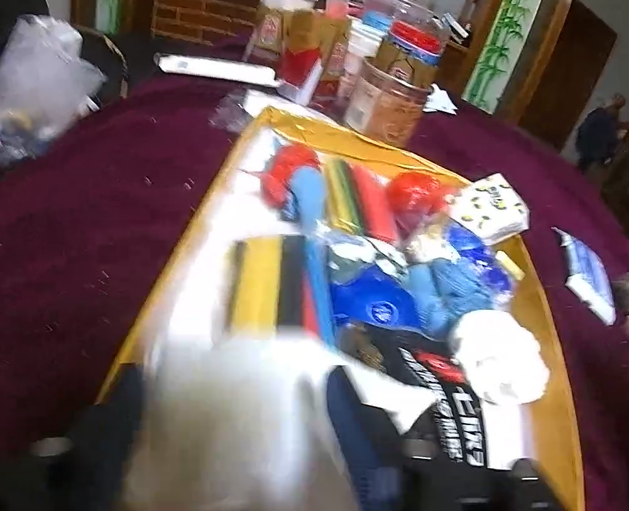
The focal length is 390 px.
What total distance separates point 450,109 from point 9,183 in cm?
64.7

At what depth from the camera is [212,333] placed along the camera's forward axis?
0.166 metres

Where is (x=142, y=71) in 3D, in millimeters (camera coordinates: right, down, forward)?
(-458, -529, 921)

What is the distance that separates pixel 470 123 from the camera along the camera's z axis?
644mm

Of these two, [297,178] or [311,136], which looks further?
[311,136]

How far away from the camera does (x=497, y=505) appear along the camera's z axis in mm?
63

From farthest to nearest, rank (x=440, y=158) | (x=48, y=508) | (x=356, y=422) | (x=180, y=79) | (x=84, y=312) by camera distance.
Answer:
1. (x=440, y=158)
2. (x=180, y=79)
3. (x=84, y=312)
4. (x=356, y=422)
5. (x=48, y=508)

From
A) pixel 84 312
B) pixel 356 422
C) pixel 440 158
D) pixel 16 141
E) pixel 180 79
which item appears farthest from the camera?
pixel 16 141

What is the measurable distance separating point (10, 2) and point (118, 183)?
114.9cm

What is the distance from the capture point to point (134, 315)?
0.571 ft

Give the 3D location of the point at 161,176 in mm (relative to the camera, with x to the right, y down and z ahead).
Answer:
(-106, -56, 253)

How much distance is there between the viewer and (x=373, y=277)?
0.209 meters

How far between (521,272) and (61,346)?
29.9 centimetres

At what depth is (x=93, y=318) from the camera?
6.38 inches

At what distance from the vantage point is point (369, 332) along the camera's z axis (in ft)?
0.561

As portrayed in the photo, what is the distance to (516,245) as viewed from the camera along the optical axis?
0.920 feet

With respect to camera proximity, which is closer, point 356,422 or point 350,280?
point 356,422

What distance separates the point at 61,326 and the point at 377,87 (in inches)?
13.80

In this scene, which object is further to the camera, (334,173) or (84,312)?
(334,173)

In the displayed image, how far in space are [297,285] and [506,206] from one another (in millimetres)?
189

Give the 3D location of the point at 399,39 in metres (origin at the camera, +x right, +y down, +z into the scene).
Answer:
(0.095, -0.213, 0.339)

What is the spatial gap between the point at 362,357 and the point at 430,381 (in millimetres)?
32

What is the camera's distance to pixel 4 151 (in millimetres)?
598
